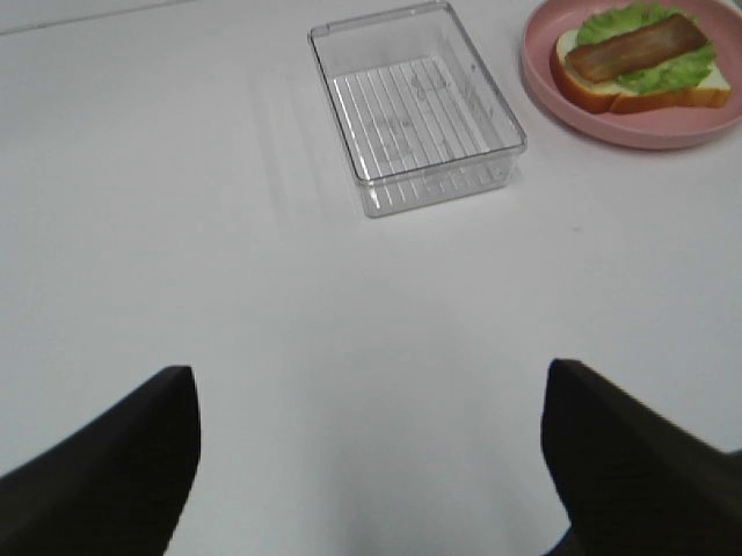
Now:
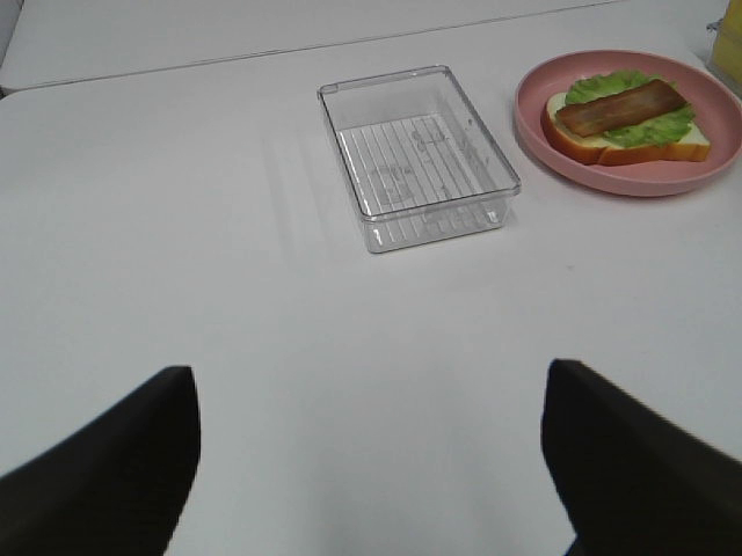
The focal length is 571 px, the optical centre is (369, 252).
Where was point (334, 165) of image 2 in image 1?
[328, 117]
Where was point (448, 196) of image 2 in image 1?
[449, 152]
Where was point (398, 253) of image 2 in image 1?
[397, 216]
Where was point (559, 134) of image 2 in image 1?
[569, 80]
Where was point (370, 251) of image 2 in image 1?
[368, 216]
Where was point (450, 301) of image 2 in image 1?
[451, 268]
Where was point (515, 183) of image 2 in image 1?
[521, 140]
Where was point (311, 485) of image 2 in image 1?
[312, 465]
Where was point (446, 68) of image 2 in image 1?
[448, 5]
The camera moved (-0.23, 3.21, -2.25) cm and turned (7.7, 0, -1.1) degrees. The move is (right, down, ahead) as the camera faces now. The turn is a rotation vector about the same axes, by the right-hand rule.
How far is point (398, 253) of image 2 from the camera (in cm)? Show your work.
Same point in image 1: (397, 216)
Lens distortion: small
With the camera's turn undone = (397, 216) rotated by (-7.7, 0, 1.1) degrees = (397, 293)
Parallax in y = 293 - 253 = 40 px
Pixels from centre = 293 - 252 = 41 px
Depth = (focal length · move down - pixels from centre · move ahead) / parallax = (571 · 3.21 - 41 · (-2.25)) / 40 = (1832.91 - (-92.25)) / 40 = 1925.16 / 40 = 48.1 cm
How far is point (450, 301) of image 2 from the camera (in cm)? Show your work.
Same point in image 1: (451, 268)
Lens distortion: small
With the camera's turn undone = (451, 268) rotated by (-7.7, 0, 1.1) degrees = (451, 347)
Parallax in y = 347 - 301 = 46 px
Pixels from centre = 347 - 252 = 95 px
Depth = (focal length · move down - pixels from centre · move ahead) / parallax = (571 · 3.21 - 95 · (-2.25)) / 46 = (1832.91 - (-213.75)) / 46 = 2046.66 / 46 = 44.5 cm
